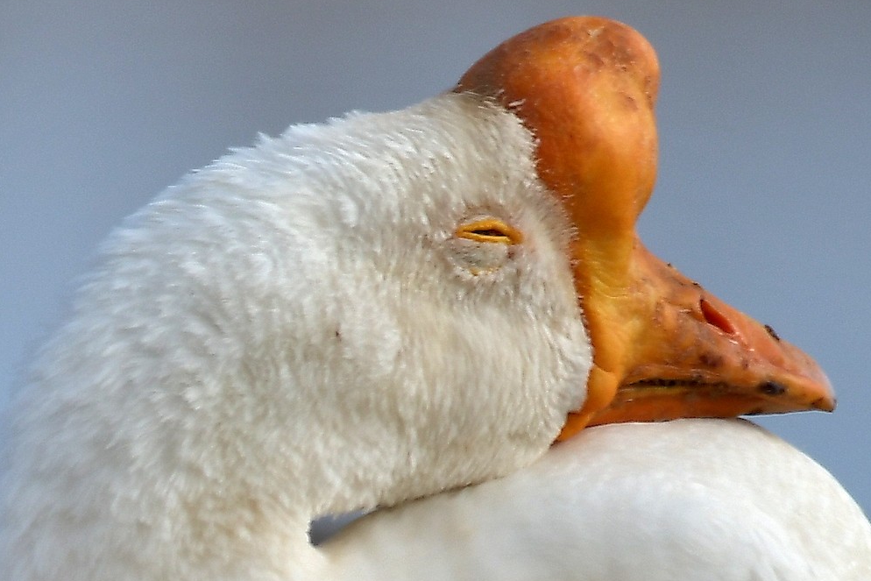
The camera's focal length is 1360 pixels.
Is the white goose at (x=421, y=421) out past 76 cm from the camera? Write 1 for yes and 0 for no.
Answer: 0
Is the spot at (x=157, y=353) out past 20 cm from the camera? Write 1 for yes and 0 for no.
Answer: 1
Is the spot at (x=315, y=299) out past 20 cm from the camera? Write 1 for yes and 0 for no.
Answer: 1
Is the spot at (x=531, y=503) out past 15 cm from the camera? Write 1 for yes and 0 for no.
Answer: 1
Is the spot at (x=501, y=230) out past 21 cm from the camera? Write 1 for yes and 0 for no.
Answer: 1
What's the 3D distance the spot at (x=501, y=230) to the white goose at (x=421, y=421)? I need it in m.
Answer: 0.053 m.
